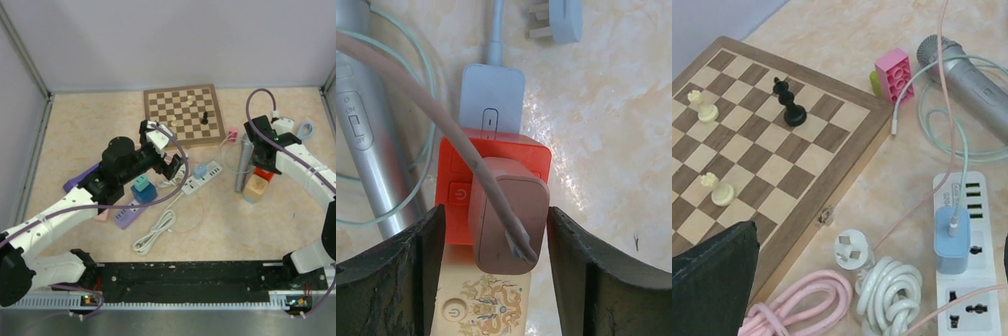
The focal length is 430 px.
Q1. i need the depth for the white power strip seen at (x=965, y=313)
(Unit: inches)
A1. 13

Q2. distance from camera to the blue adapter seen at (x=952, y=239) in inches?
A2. 13

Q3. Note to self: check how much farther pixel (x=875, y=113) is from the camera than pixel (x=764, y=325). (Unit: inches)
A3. 4

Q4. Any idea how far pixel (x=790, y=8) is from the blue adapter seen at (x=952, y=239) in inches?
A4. 18

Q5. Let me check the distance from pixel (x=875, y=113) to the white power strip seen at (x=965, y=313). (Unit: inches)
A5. 9

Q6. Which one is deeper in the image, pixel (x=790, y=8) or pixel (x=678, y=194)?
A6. pixel (x=790, y=8)

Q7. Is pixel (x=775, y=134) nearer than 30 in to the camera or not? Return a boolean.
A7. true

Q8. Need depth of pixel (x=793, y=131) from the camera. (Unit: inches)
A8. 19

